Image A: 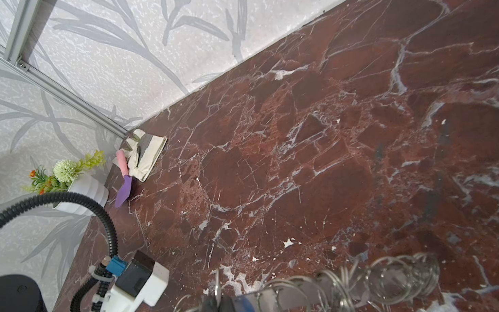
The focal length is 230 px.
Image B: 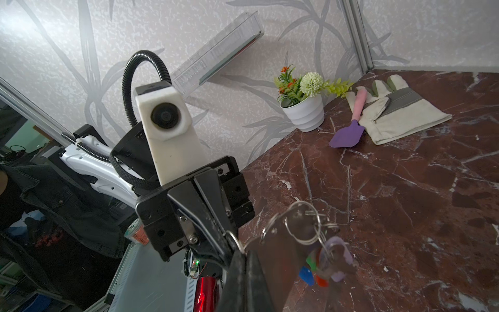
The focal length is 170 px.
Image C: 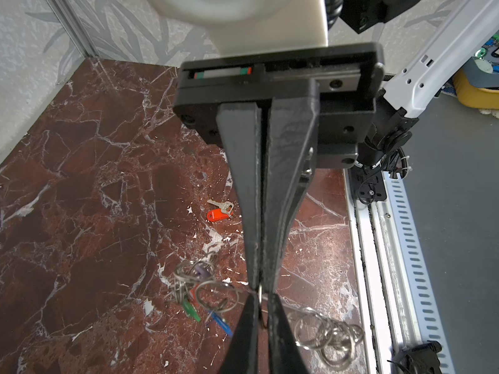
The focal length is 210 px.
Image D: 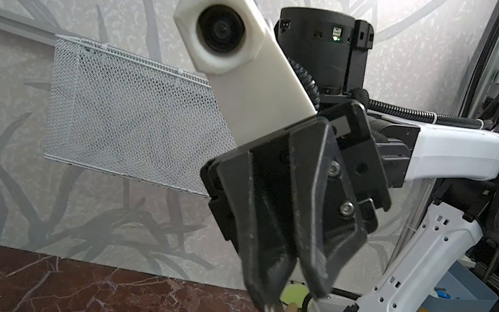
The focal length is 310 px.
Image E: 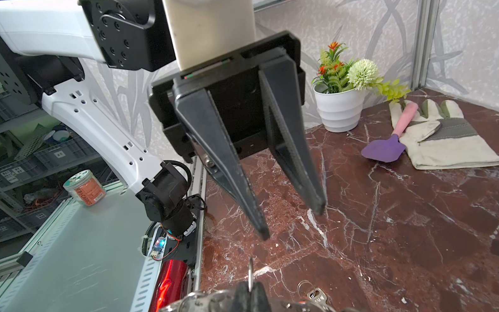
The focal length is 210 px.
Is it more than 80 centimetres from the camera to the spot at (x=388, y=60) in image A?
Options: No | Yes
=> No
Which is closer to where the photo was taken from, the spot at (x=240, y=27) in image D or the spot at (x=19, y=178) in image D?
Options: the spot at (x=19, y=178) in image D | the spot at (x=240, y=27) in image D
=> the spot at (x=240, y=27) in image D
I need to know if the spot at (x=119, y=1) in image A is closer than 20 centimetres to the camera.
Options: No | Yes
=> No
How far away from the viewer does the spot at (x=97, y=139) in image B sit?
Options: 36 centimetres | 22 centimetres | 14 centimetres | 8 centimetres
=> 36 centimetres
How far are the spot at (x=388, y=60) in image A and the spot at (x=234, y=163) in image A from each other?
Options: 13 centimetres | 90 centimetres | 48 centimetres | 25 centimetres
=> 25 centimetres
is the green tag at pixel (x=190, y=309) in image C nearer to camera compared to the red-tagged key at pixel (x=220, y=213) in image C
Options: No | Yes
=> Yes
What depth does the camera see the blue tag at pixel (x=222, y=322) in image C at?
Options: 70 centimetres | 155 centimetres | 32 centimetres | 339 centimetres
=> 32 centimetres
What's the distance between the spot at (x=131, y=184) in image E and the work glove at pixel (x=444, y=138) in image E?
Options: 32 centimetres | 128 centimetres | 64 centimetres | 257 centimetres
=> 64 centimetres
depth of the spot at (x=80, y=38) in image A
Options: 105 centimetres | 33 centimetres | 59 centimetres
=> 59 centimetres
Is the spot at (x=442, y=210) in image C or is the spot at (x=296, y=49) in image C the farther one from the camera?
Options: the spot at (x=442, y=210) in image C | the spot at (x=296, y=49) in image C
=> the spot at (x=442, y=210) in image C
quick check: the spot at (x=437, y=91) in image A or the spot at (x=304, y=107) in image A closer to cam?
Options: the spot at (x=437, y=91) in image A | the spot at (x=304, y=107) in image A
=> the spot at (x=437, y=91) in image A
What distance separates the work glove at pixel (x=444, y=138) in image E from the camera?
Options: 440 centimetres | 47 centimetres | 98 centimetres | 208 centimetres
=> 47 centimetres
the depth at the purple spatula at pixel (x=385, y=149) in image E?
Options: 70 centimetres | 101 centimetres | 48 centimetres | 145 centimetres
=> 48 centimetres
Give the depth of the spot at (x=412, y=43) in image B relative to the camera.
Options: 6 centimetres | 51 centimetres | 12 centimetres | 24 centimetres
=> 51 centimetres
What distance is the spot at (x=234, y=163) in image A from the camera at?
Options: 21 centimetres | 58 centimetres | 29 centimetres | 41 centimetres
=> 41 centimetres
